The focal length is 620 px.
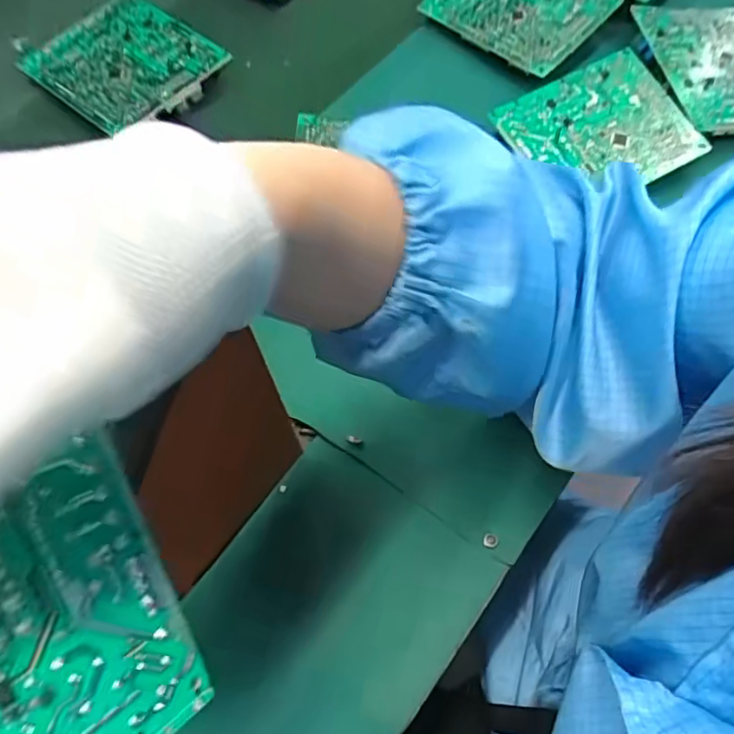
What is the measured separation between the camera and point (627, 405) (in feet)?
0.95

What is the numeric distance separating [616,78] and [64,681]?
0.57 m

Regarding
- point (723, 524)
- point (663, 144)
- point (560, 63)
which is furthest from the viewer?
point (560, 63)

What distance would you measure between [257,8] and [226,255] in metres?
0.59

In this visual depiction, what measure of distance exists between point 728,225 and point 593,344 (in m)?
0.08

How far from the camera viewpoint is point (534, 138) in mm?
524

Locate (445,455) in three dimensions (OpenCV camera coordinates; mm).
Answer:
(53, 60, 395)

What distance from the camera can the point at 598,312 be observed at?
306 millimetres

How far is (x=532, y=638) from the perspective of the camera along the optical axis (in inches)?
19.32

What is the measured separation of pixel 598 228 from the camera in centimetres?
30.0

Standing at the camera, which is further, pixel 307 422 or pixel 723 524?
pixel 307 422

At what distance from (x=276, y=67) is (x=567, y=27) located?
0.26 metres

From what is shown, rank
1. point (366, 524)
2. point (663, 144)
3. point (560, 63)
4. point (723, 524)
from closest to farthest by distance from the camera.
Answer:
point (723, 524) < point (366, 524) < point (663, 144) < point (560, 63)

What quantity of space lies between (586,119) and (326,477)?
0.36 meters

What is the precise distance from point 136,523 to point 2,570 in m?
0.04

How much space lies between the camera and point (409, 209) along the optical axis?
0.765 ft

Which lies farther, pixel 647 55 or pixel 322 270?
pixel 647 55

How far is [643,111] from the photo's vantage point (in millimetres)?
521

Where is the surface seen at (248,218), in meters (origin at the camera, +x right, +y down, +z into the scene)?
(-0.027, -0.034, 0.170)

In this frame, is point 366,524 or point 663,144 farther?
point 663,144

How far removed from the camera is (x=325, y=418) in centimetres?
40.9

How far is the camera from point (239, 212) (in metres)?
0.17

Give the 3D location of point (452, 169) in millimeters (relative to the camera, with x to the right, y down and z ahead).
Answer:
(35, -70, 246)
